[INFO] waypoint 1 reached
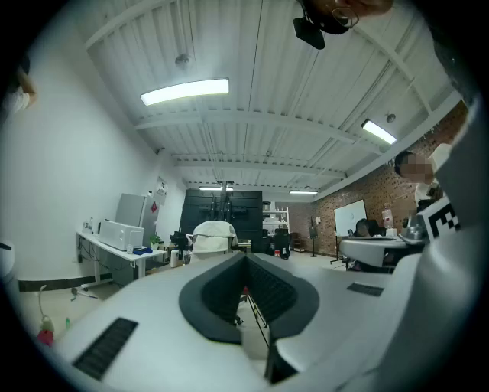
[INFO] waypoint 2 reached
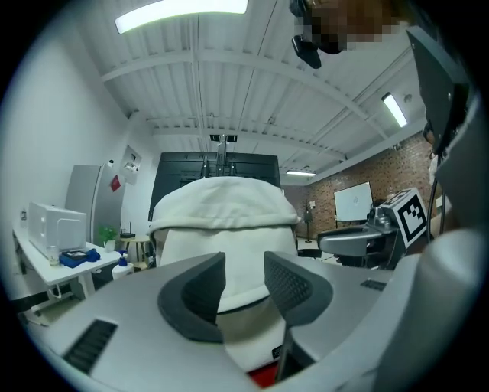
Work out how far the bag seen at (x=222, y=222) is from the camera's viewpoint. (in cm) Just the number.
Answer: 22
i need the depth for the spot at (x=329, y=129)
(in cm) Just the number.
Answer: 246
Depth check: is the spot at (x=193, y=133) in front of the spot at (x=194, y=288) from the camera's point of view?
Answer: no
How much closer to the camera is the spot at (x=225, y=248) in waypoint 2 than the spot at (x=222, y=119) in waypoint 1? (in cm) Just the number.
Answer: 170
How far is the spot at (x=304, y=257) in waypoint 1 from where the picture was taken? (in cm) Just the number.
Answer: 461
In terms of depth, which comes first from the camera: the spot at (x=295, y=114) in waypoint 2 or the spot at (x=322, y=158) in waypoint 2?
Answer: spot at (x=295, y=114) in waypoint 2
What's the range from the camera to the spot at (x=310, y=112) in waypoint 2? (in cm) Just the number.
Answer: 207
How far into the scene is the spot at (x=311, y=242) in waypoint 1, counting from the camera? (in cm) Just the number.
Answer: 529
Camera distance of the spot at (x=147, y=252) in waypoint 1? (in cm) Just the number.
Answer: 105
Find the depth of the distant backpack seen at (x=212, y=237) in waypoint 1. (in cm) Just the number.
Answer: 90
